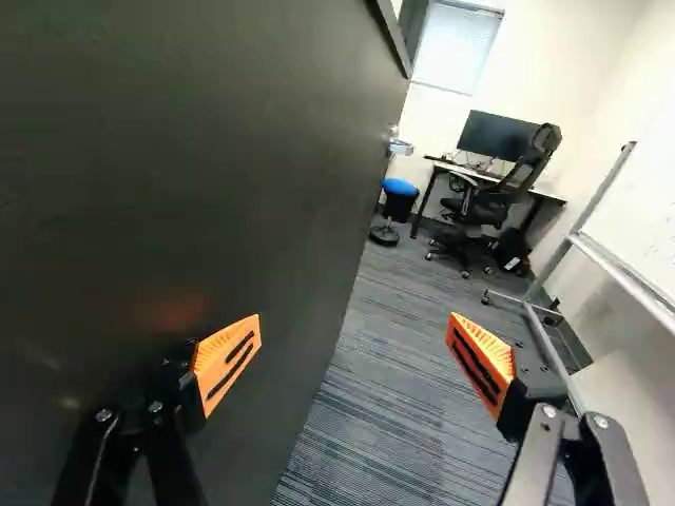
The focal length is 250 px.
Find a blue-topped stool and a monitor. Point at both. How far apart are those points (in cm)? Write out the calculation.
Blue-topped stool: pixel (402, 194), depth ≈ 216.9 cm
Monitor: pixel (502, 137), depth ≈ 233.7 cm
Gap in the image plane ≈ 113.5 cm
Depth gap = 233.7 - 216.9 = 16.8 cm
Distance = √(gap in the image plane² + depth gap²) = √(113.5² + 16.8²) = 114.7 cm
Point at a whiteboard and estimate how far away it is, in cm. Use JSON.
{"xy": [631, 221], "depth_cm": 119.2}
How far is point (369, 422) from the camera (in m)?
1.02
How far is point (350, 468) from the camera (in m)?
0.87
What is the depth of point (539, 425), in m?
0.10
